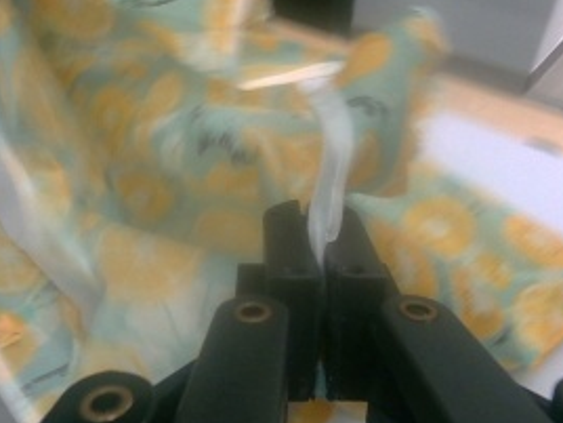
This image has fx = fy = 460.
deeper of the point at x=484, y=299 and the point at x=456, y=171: The point at x=456, y=171.
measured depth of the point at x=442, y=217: 35 cm.
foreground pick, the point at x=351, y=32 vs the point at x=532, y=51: The point at x=532, y=51.
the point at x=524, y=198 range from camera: 38 cm.
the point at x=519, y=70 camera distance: 168 cm.
